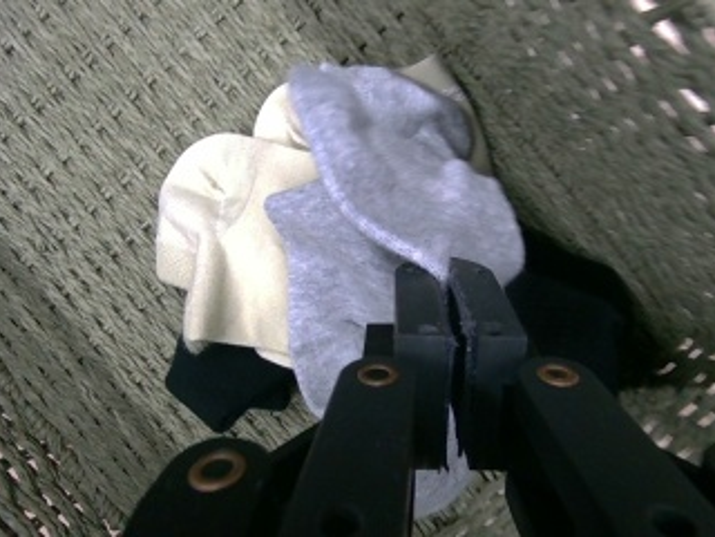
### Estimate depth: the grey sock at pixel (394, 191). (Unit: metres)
I'd say 0.150 m.

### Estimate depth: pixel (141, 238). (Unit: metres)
I'd say 0.225 m.

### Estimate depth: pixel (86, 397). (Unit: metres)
I'd say 0.228 m.

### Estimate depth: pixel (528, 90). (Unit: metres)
I'd say 0.177 m.

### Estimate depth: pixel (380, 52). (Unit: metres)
I'd say 0.213 m.

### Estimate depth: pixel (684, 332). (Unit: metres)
I'd say 0.191 m.

